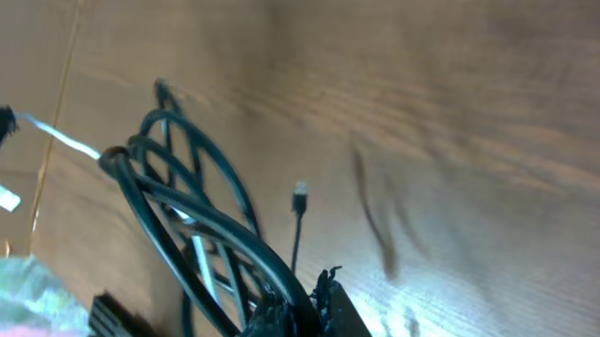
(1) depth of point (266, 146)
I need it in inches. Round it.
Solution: 19in
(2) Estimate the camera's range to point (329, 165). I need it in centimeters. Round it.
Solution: 43cm
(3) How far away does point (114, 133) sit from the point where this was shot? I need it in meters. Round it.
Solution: 0.70m
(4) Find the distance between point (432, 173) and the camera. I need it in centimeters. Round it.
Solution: 37cm
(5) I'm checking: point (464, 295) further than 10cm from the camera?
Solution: yep
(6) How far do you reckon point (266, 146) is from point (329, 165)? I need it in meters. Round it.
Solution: 0.10m
